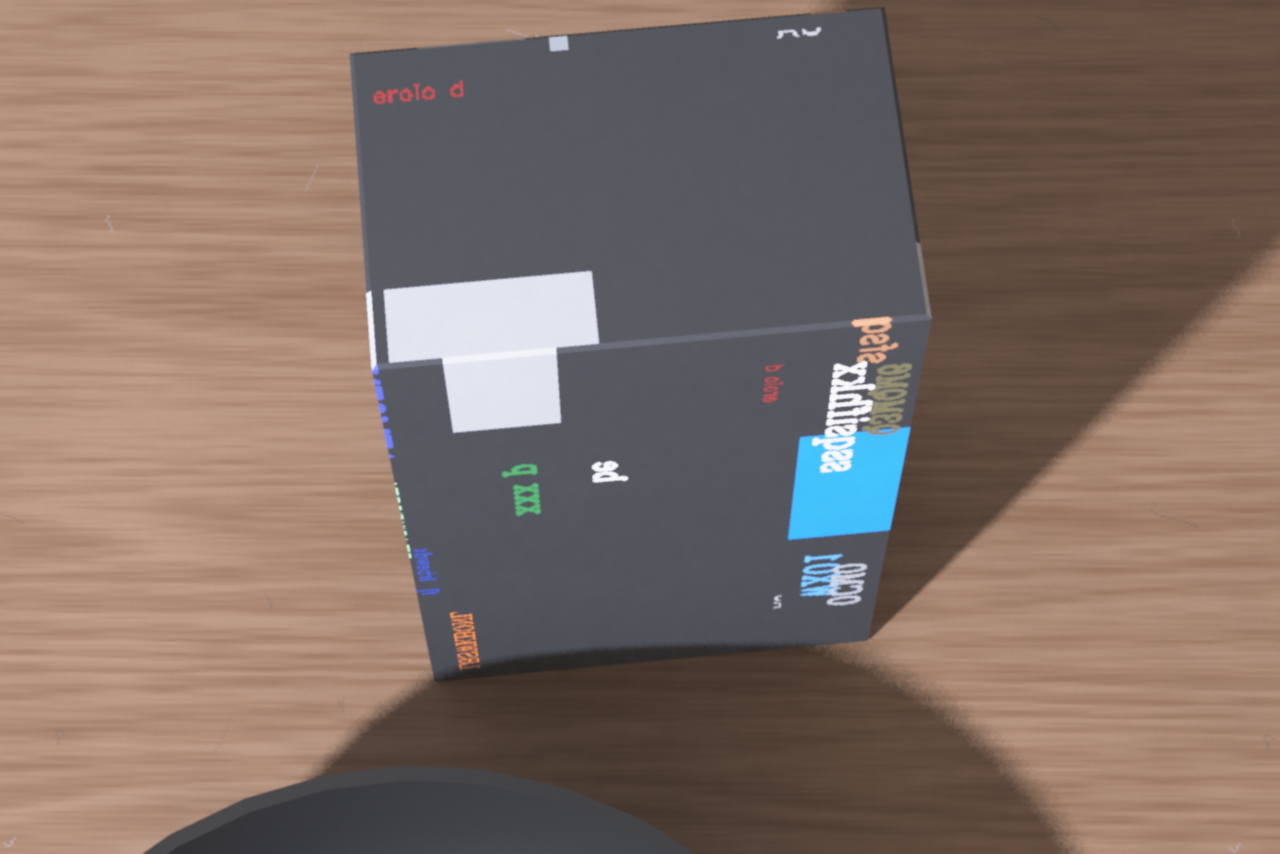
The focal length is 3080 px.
| farther of point [572, 418] and point [953, 400] | Point [953, 400]. |
| the box at pixel [642, 334] distance to camera | 51.7 cm. |
| estimated 3D distance, the box at pixel [642, 334] to point [1267, 344] | 23.1 cm. |
| range to point [520, 286] | 52.1 cm. |
| point [803, 427] distance from lens | 55.7 cm. |
